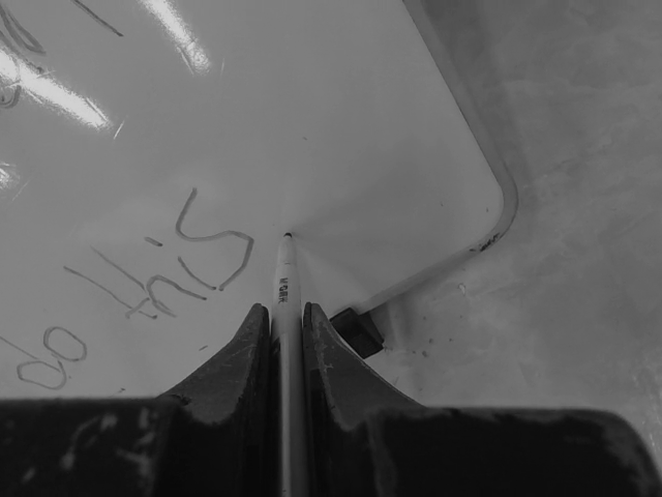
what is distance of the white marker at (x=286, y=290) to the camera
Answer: 15.4 cm
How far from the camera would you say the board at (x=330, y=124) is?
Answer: 17.9 cm
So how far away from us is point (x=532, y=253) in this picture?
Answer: 23.3 cm
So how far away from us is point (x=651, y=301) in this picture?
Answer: 20.9 cm
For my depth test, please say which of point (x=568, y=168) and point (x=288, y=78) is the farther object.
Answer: point (x=568, y=168)
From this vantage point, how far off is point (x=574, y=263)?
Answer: 22.5 cm
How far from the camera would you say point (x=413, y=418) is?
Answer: 3.4 cm
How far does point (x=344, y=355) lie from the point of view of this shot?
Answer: 10.1 cm
